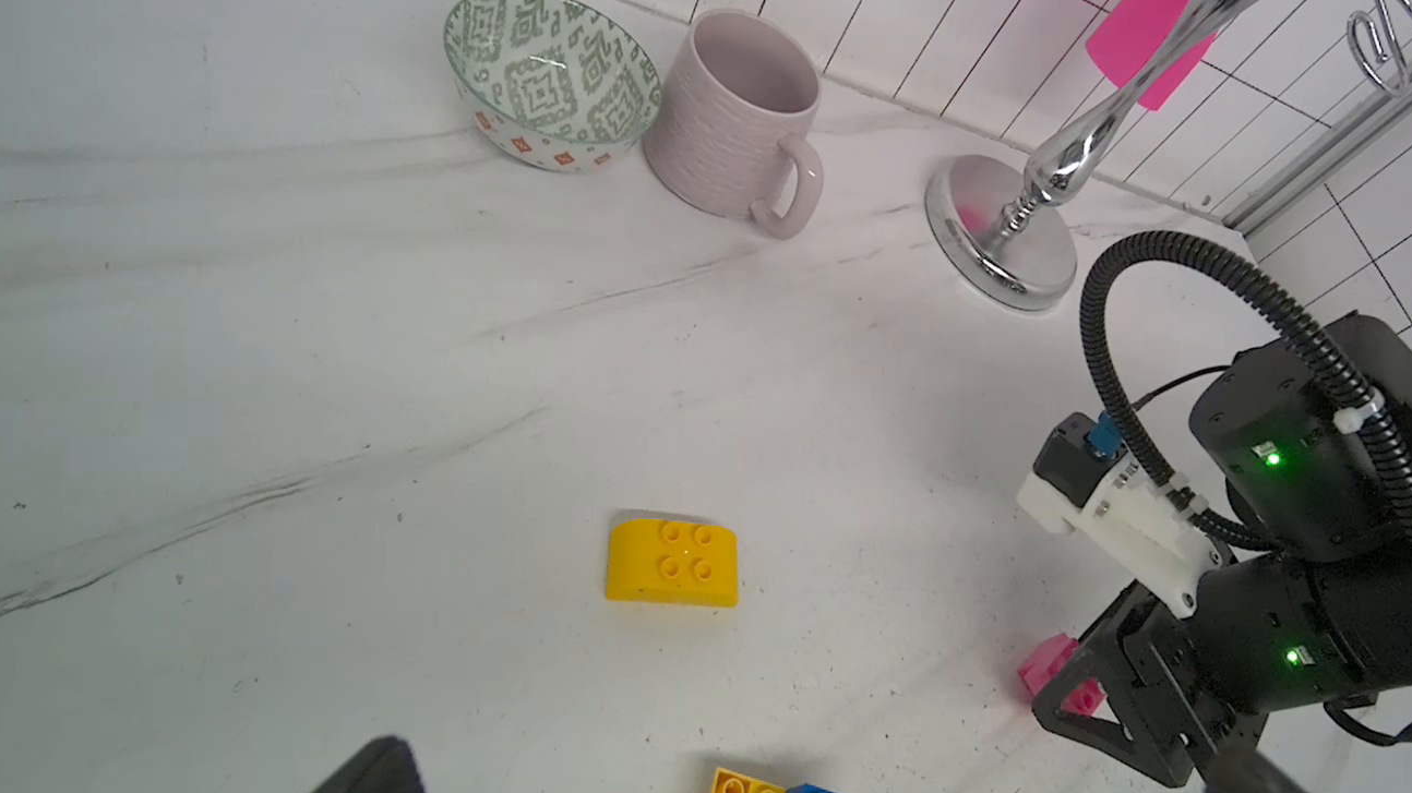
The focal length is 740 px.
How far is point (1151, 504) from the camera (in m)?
0.333
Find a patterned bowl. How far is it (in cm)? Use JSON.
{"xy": [552, 73], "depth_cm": 44.4}
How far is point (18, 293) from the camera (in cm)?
28.4
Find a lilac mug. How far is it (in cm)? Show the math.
Location: (727, 142)
Edge pixels: (714, 213), (782, 30)
Apparent span = √((782 - 714)² + (213 - 30)²) = 195 px
Real span ≈ 12.0 cm
Depth = focal length × real span / apparent span = 740 × 12.0 / 195 = 45.5 cm
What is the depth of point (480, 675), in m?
0.296
